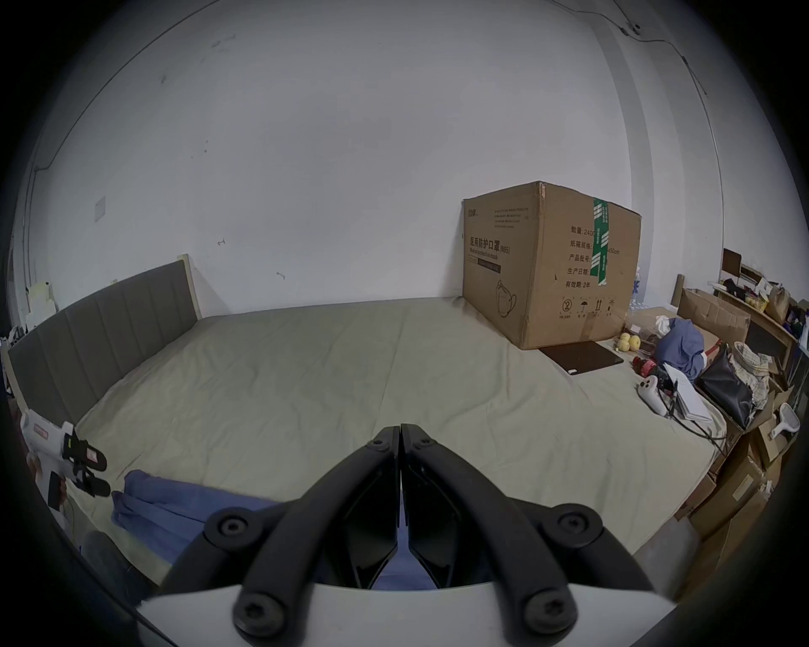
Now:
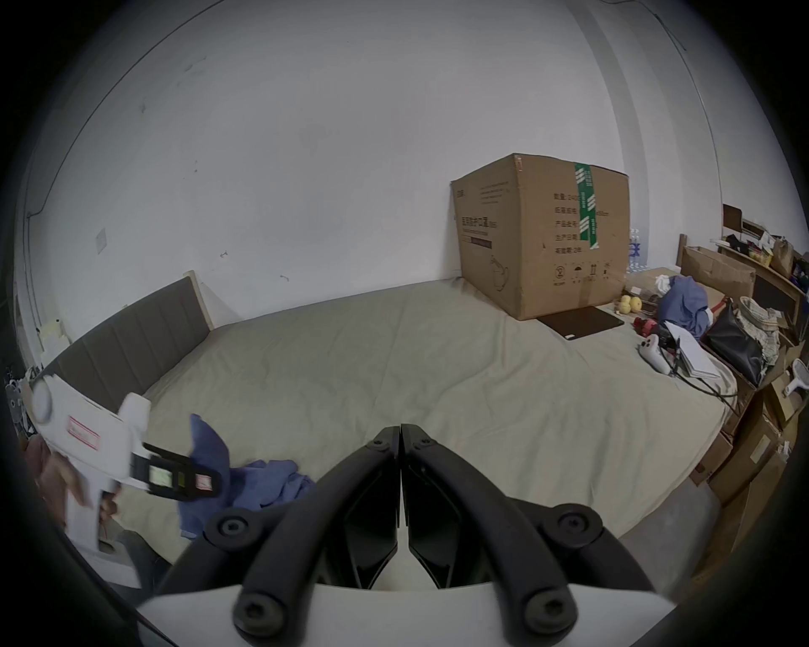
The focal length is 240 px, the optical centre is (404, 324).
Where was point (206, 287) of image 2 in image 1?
[199, 273]
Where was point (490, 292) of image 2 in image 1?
[492, 317]
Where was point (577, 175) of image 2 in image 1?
[595, 211]
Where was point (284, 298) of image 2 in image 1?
[278, 296]
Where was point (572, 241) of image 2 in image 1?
[582, 276]
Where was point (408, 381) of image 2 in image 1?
[409, 404]
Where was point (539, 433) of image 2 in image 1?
[544, 470]
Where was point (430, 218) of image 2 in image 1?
[439, 234]
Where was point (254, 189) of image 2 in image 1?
[263, 179]
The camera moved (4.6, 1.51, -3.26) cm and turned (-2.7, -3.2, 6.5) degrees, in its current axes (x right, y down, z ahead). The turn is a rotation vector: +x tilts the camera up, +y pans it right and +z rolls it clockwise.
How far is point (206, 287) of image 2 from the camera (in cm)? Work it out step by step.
In image 1: (199, 273)
Lens distortion: too large to triangulate
Estimated depth ~ 108.9 cm
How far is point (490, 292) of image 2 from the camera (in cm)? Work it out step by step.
In image 1: (492, 317)
Lens distortion: small
Without the rotation = (492, 317) rotated by (2.7, 3.2, -6.5) degrees = (506, 294)
Shift in x = 506 - 490 = 16 px
Pixels from centre = 506 - 404 = 102 px
Depth = (focal length * move right - pixels from centre * move ahead) / shift = (240 * 4.6 - 102 * (-3.26)) / 16 = (1104 - (-332.52)) / 16 = 1436.52 / 16 = 89.8 cm
